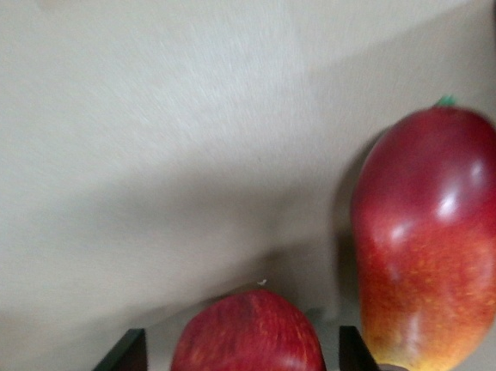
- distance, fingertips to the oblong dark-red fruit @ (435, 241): 9.8 cm
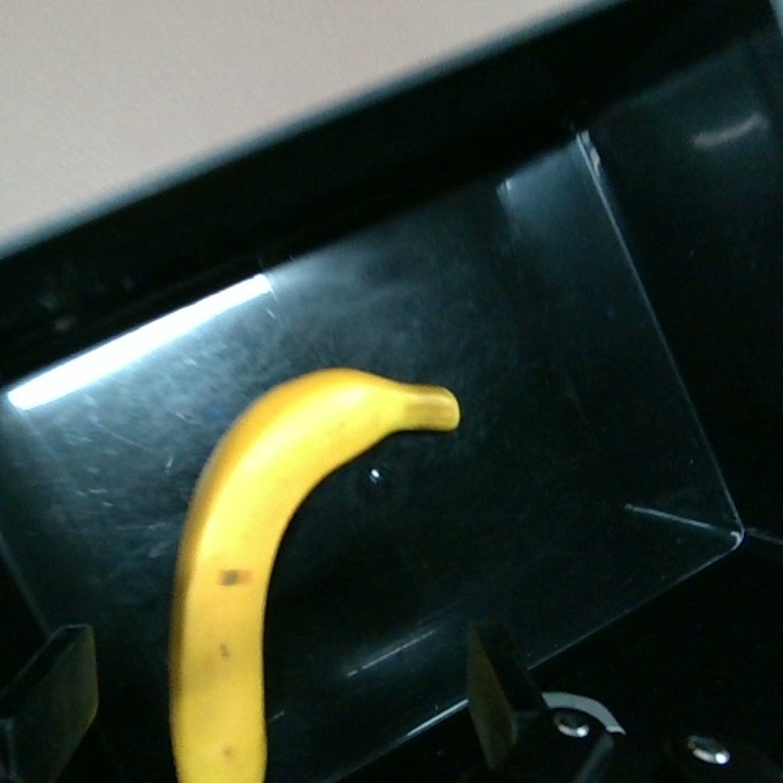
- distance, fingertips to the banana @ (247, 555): 6.6 cm
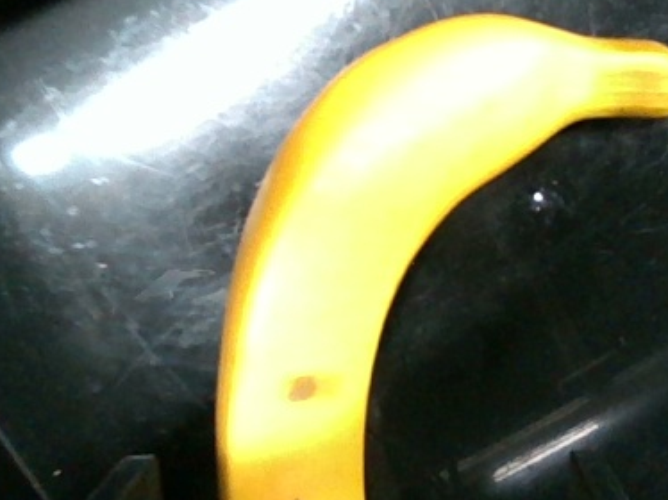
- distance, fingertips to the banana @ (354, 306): 4.7 cm
